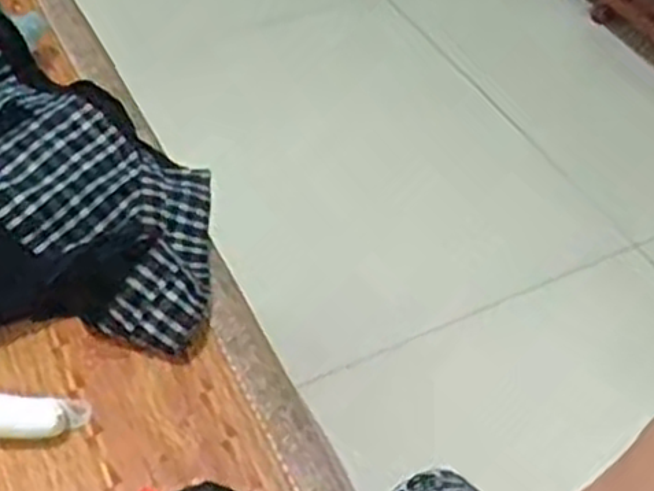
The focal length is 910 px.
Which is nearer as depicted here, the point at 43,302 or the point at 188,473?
the point at 188,473

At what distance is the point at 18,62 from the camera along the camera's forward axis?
0.93 m

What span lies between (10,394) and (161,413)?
4.90 inches

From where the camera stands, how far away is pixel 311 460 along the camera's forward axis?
75.7 centimetres

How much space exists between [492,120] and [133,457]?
1.09 metres

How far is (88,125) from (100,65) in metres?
0.24

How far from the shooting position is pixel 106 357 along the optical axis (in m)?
0.80

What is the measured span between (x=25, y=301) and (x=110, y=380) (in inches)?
4.75

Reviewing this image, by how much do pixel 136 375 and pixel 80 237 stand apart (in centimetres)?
14.2

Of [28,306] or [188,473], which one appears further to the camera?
[28,306]

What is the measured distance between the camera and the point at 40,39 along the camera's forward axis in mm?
1073

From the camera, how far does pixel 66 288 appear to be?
82.7cm

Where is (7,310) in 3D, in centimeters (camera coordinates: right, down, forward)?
(-29.5, 6.0, 83.0)

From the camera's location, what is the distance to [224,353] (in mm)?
803

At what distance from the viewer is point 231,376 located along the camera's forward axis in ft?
2.59

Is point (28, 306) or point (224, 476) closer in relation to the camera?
point (224, 476)

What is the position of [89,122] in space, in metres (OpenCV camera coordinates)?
(-0.232, -0.120, 0.873)

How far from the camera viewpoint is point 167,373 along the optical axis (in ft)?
2.58

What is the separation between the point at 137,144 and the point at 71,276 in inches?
6.10

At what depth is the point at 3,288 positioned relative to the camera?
2.707 ft

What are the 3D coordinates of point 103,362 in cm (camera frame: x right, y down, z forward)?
(-19.5, 10.2, 79.3)
